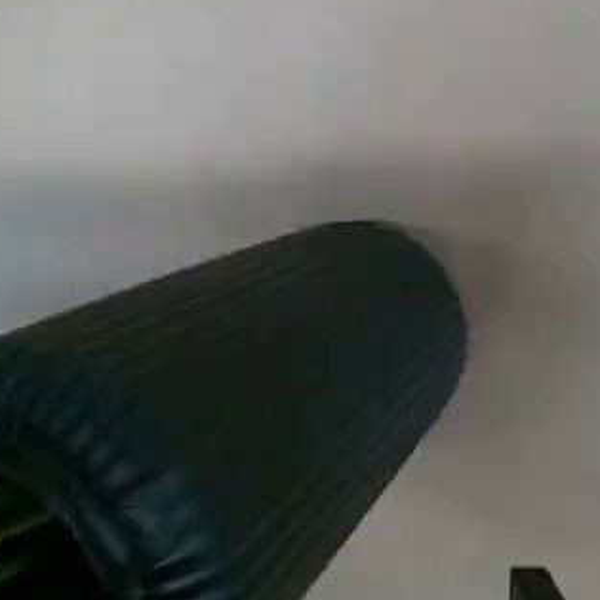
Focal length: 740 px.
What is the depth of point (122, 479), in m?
0.137
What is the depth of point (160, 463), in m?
0.140
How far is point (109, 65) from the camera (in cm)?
33.9
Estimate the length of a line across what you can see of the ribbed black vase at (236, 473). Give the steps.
Actual size ≈ 8.2 cm
Opposite edges: (94, 303), (319, 572)
Apparent size = sqrt((319 - 94)^2 + (572 - 303)^2) = 351 px
